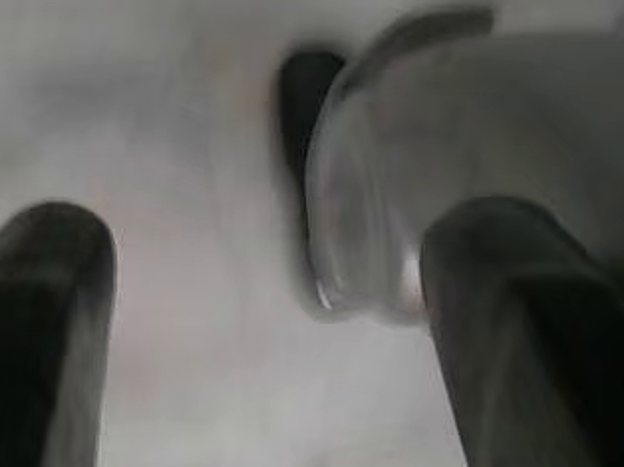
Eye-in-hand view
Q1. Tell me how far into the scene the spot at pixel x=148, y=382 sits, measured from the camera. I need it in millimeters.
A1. I'd say 644 millimeters.

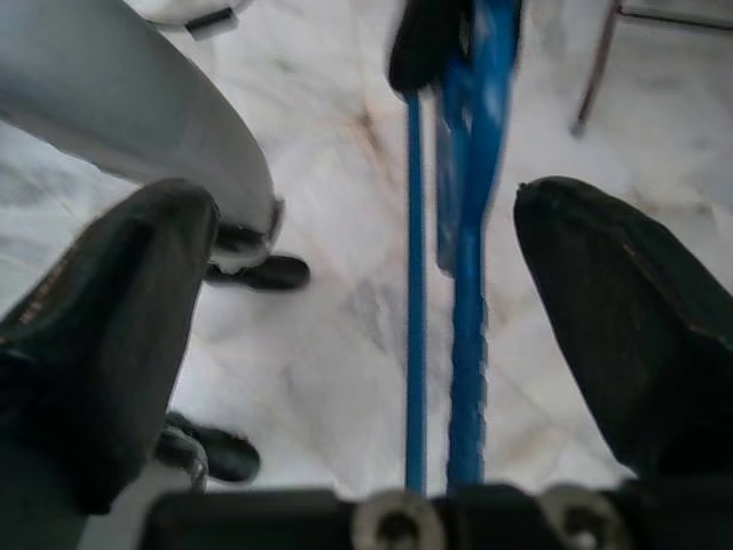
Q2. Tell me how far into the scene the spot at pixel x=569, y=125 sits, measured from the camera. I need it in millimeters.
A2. I'd say 978 millimeters.

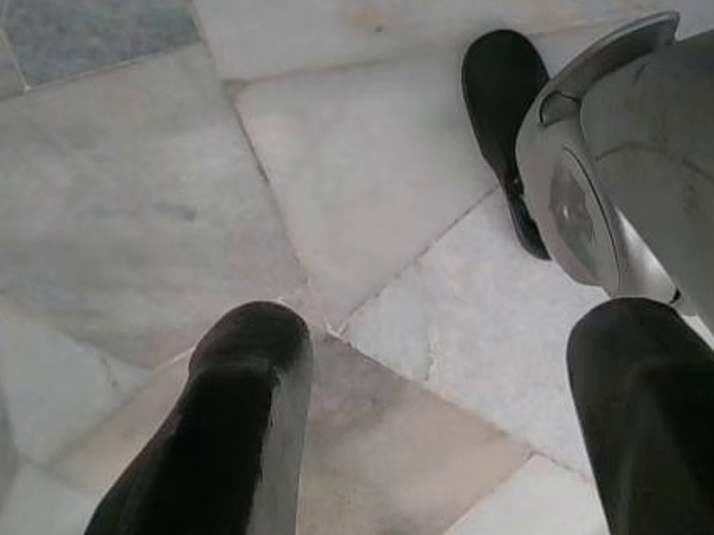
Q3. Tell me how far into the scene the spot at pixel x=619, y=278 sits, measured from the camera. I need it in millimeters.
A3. I'd say 233 millimeters.

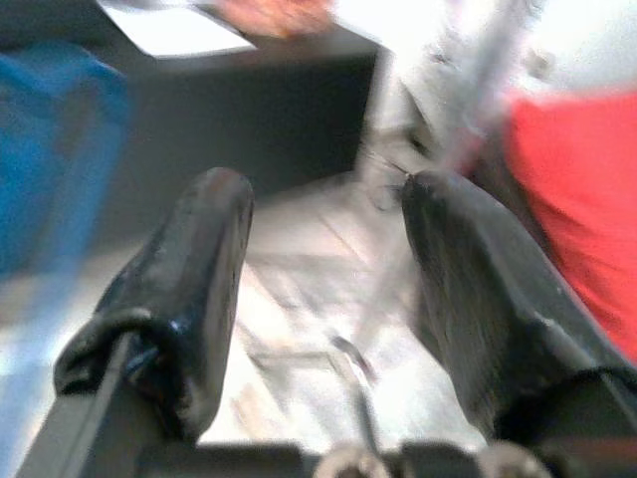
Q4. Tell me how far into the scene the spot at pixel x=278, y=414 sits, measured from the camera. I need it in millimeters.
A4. I'd say 879 millimeters.

